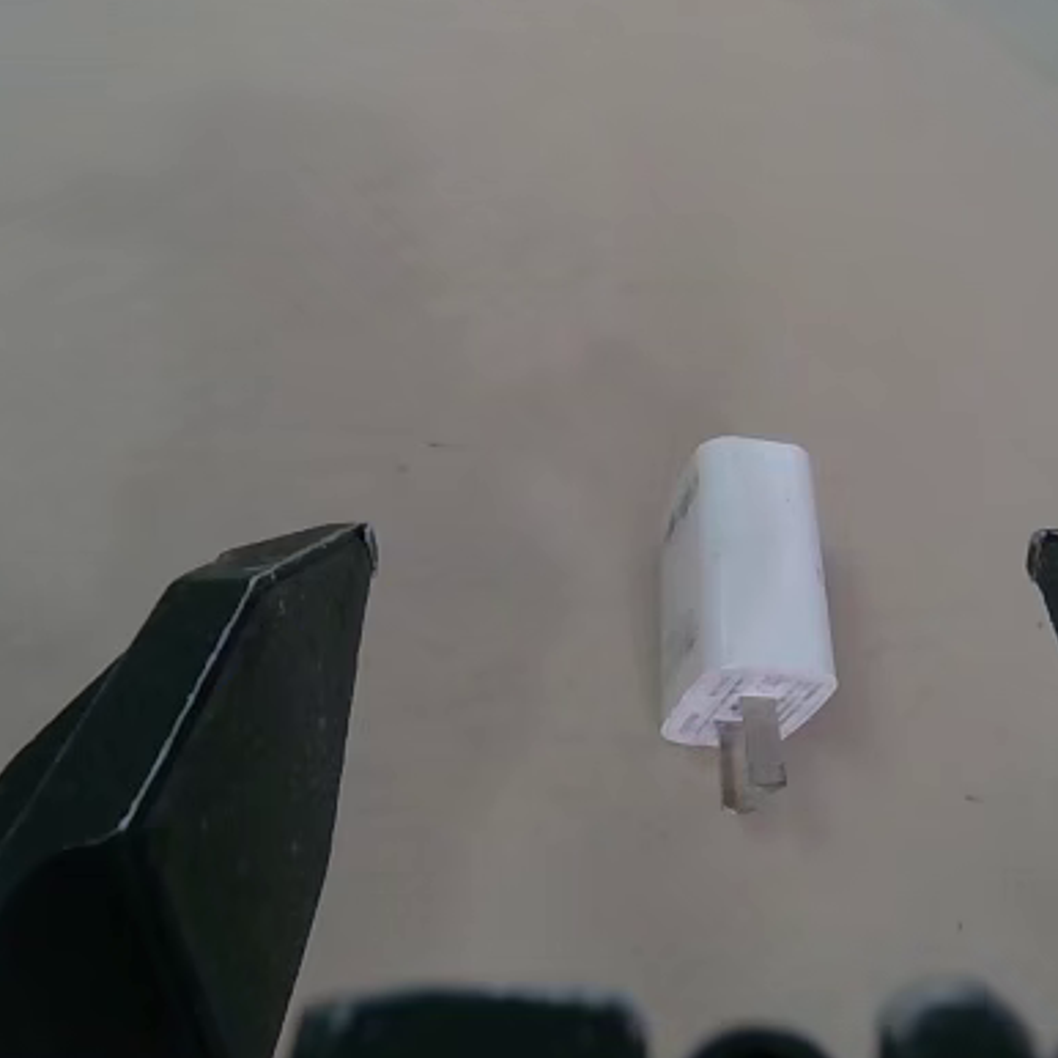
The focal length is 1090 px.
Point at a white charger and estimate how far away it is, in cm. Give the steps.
Position in the image: (746, 659)
Opposite edges: (749, 439), (749, 807)
Apparent size = 807 - 439 = 368 px
Real size ≈ 6.4 cm
Distance from the camera = focal length · real size / apparent size = 1090 · 6.4 / 368 = 19.0 cm
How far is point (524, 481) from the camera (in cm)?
22.6
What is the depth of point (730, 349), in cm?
25.7
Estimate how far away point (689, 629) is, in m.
0.187
